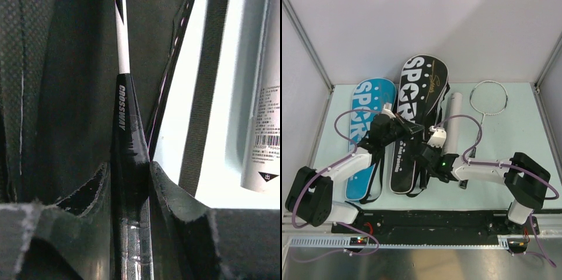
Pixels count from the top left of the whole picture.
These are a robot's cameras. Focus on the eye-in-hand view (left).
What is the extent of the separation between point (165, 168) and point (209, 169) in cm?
4.2

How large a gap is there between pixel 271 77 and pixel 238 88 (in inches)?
1.96

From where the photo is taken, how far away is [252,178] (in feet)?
0.573

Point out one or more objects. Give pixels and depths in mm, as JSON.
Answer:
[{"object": "racket", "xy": [122, 102], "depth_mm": 137}]

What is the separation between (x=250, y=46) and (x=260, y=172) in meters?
0.128

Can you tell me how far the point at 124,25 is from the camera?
0.140 m

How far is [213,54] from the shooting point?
0.756 ft

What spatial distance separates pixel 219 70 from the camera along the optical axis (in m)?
0.228

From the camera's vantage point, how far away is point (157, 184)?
4.11 inches

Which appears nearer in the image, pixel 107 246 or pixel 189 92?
pixel 107 246

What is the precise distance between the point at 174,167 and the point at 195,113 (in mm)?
58

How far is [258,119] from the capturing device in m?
0.178

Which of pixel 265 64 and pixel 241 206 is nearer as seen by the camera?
pixel 265 64

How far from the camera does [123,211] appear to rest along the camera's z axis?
12.7cm

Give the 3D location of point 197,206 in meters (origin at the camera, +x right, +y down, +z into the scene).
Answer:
(0.019, 0.022, 0.077)

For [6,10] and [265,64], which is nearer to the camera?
[6,10]

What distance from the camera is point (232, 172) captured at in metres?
0.217

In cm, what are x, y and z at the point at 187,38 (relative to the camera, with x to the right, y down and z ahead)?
(4.8, -10.5, 23.7)
